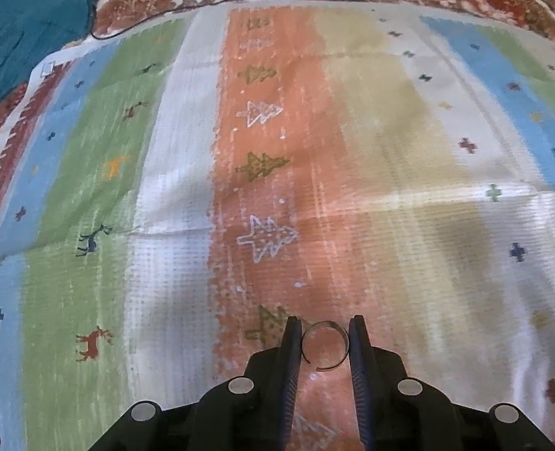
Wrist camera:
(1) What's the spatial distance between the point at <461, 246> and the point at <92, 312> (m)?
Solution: About 0.279 m apart.
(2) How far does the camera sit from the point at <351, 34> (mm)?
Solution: Looks like 371 mm.
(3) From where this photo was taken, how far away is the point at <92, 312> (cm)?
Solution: Roughly 20.2 cm.
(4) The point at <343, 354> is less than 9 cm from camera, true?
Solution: Nope.
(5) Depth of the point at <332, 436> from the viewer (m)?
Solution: Somewhere near 0.154 m.
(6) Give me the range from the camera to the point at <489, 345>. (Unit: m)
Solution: 0.170 m or so.
